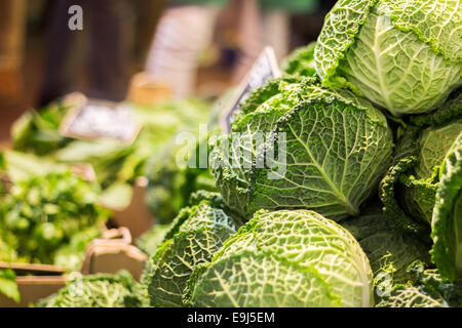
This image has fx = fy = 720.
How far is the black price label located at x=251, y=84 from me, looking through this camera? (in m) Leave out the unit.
1.0
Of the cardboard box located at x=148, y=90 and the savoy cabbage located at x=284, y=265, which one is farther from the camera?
cardboard box
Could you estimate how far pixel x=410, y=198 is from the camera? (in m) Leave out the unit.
0.8
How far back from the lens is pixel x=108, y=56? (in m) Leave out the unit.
2.1
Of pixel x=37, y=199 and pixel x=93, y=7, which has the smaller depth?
pixel x=37, y=199
